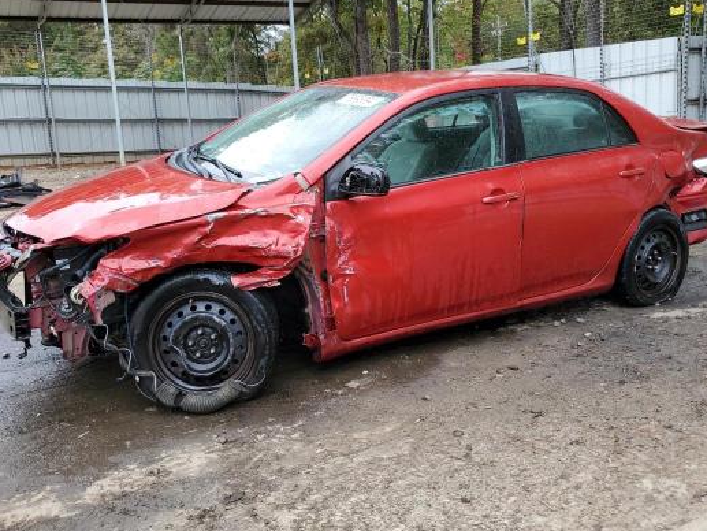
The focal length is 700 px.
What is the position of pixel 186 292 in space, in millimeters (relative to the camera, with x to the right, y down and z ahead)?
(-778, 124, 3302)

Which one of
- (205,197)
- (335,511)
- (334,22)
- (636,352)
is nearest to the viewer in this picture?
(335,511)

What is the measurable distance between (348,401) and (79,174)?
1421 centimetres

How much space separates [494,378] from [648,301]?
1702mm

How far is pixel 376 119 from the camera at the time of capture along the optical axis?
3.69 metres

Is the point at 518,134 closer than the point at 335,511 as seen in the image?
No

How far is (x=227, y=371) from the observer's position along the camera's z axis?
347 centimetres

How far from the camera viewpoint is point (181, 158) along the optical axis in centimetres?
434

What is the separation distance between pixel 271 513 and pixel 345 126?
6.65 ft

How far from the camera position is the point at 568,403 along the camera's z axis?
343 cm

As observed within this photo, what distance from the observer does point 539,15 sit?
20826mm

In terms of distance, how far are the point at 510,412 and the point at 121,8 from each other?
15.8 meters

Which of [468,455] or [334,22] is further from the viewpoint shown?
[334,22]

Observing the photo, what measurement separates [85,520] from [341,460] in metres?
1.01

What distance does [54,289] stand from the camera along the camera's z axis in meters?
3.28

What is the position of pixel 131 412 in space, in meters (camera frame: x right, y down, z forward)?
(-1.10, 0.73, 3.55)

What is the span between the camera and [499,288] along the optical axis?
4056 mm

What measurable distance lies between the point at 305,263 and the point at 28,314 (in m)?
1.33

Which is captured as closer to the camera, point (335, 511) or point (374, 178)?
point (335, 511)

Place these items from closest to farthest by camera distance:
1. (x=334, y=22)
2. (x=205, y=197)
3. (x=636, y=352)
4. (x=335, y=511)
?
(x=335, y=511) → (x=205, y=197) → (x=636, y=352) → (x=334, y=22)

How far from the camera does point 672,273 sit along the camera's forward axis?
4872 mm

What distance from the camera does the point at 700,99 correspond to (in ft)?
42.6

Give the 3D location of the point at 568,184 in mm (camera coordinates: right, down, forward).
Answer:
(1291, -489, 4176)
